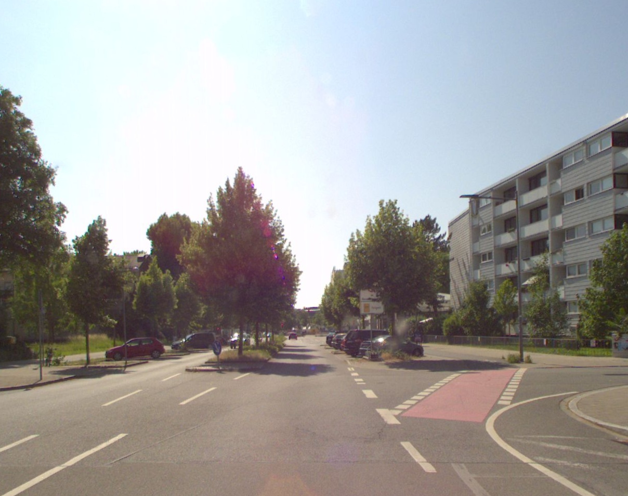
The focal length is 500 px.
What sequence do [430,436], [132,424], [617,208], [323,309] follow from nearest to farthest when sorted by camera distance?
[430,436], [132,424], [617,208], [323,309]

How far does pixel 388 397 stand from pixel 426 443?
14.2 ft

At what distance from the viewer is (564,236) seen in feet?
131

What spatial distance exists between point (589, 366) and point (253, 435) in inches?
658

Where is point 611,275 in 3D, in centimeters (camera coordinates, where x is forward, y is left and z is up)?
(2566, -1472, -143)

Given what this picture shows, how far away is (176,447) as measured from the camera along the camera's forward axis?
20.8ft

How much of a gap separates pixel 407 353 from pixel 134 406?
60.3 feet

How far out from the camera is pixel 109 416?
8.85m

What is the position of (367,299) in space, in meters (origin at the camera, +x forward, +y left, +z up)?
(25.86, -2.75, -2.65)

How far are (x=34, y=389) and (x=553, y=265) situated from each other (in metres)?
36.7

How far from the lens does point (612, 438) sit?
277 inches

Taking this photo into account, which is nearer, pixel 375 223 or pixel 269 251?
pixel 269 251

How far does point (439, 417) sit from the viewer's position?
864 centimetres

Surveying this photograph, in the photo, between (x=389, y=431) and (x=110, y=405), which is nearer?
(x=389, y=431)

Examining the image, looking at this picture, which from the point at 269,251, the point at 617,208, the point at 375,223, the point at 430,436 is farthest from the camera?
the point at 617,208

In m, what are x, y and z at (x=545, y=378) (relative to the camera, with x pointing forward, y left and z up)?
(14.54, -6.74, -3.76)

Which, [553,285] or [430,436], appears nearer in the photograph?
[430,436]

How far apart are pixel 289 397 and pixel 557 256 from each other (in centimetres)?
3418

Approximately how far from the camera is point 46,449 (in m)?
6.17

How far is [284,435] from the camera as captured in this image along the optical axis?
22.9 ft

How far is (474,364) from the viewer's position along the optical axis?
21005mm

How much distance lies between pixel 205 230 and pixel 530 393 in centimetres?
1825

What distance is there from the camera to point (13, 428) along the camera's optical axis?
7.67 metres
